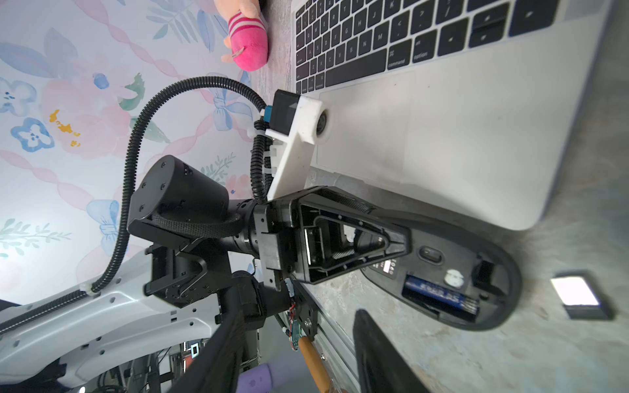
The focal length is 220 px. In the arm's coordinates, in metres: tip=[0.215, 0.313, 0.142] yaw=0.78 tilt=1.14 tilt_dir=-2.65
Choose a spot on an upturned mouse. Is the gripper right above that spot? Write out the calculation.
Upturned mouse: pixel (507, 282)
Spot straight below the gripper: (442, 270)
Gap right in the picture ≈ 0.025 m
Gap up in the picture ≈ 0.003 m
Picture right, in the arm's axes = (cos(yaw), sin(yaw)) = (cos(0.78), sin(0.78)) = (0.711, 0.703)
Picture up, in the arm's axes = (-sin(yaw), cos(yaw)) = (-0.703, 0.711)
Move = gap right × picture right + gap up × picture up = 0.025 × (0.711, 0.703) + 0.003 × (-0.703, 0.711) = (0.016, 0.020) m
Goal = tip + move = (0.215, 0.313) + (0.016, 0.020) = (0.231, 0.333) m
Distance to move = √(0.016² + 0.020²) = 0.026 m
Lined up (within 0.02 m)? 0.026 ≥ 0.02, so no
